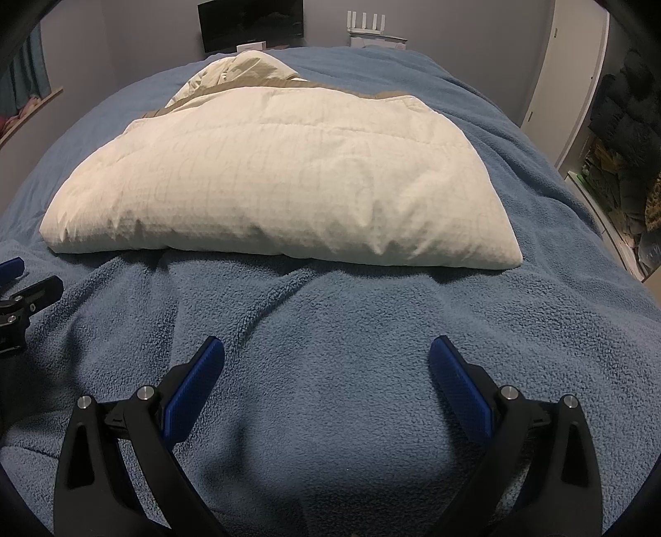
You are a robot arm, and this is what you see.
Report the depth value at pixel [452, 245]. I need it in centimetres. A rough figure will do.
approximately 16 cm

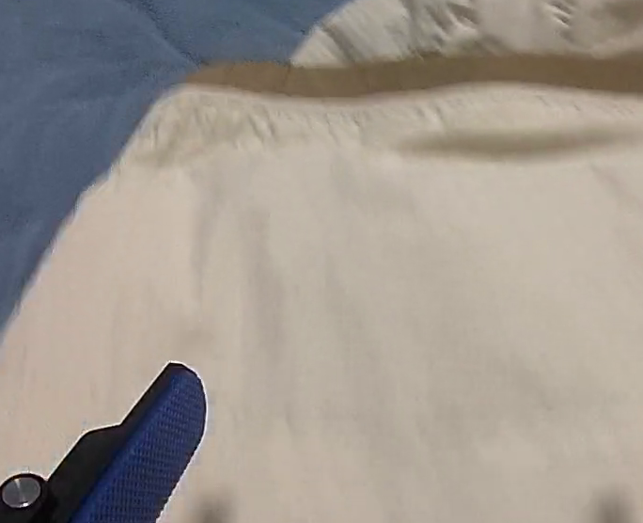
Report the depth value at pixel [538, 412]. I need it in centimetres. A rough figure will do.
approximately 16 cm

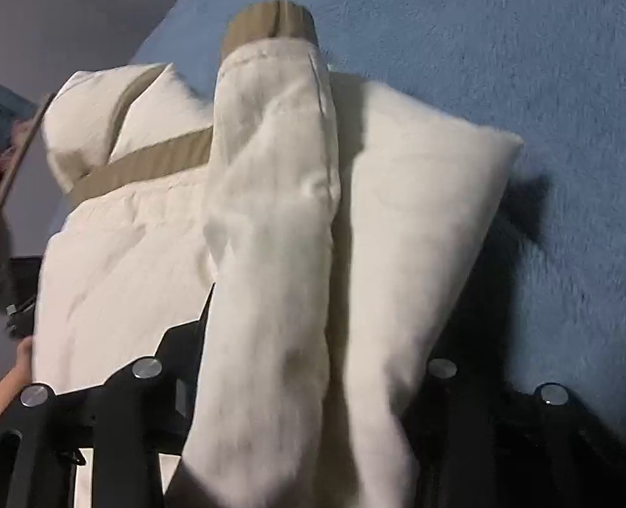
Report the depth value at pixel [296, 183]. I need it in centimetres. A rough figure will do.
approximately 9 cm

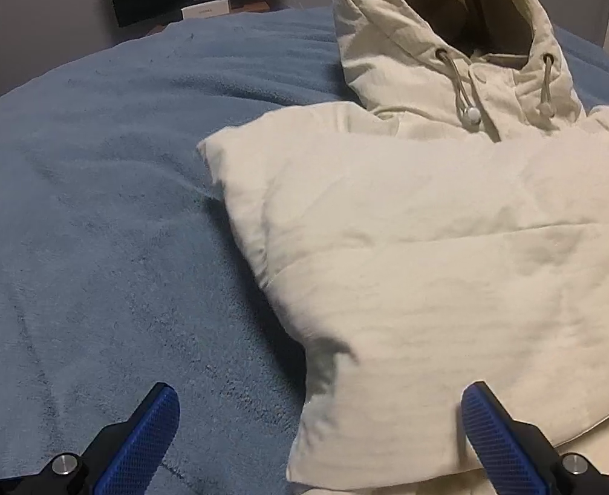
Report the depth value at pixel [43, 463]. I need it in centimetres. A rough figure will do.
approximately 15 cm

